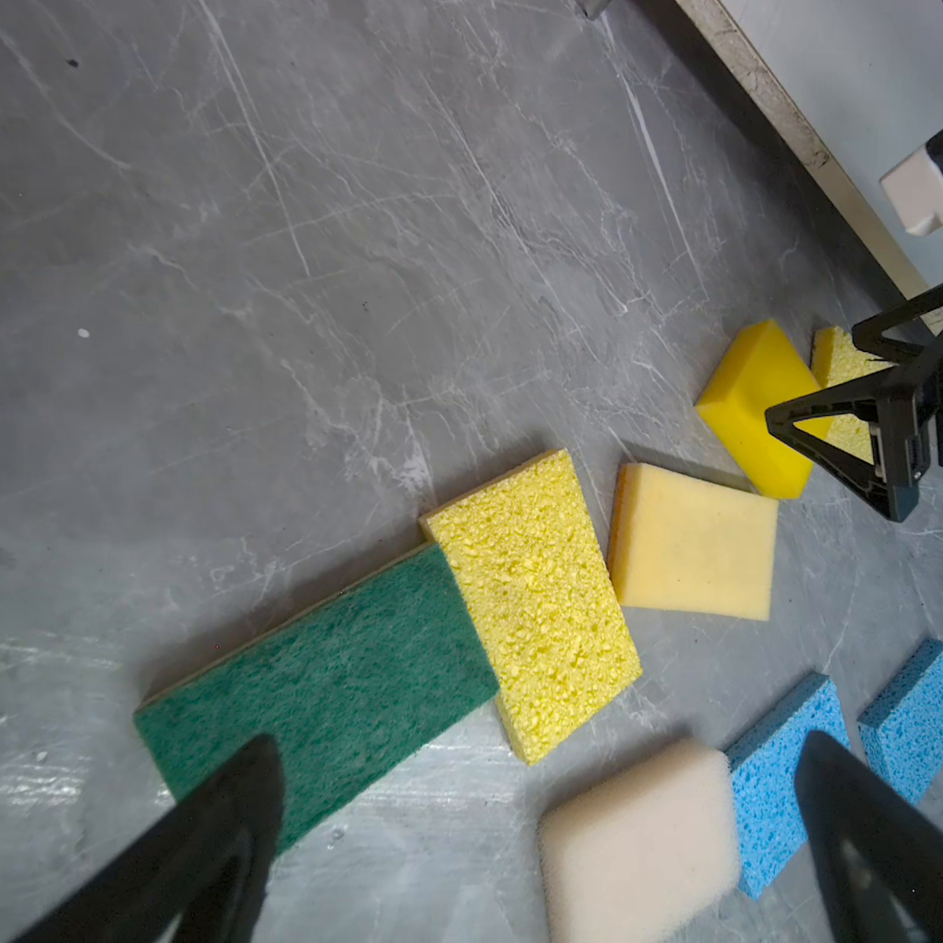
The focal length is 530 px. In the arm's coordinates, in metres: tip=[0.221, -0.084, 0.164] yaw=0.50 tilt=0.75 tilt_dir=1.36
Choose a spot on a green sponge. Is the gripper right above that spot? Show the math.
Green sponge: at (312, 678)
Spot straight below the gripper: (372, 624)
Gap right in the image ≈ -0.021 m
Gap up in the image ≈ -0.016 m
Image right, in the arm's axes = (cos(yaw), sin(yaw)) = (cos(0.50), sin(0.50)) = (0.878, 0.479)
Image up, in the arm's axes = (-sin(yaw), cos(yaw)) = (-0.479, 0.878)
Move = gap right × image right + gap up × image up = -0.021 × (0.878, 0.479) + (-0.016) × (-0.479, 0.878) = (-0.011, -0.024) m
Target = tip + move = (0.221, -0.084) + (-0.011, -0.024) = (0.210, -0.108) m
Length of the move = √((-0.011)² + (-0.024)²) = 0.026 m
Lined up (within 0.02 m)? 0.026 ≥ 0.02, so no
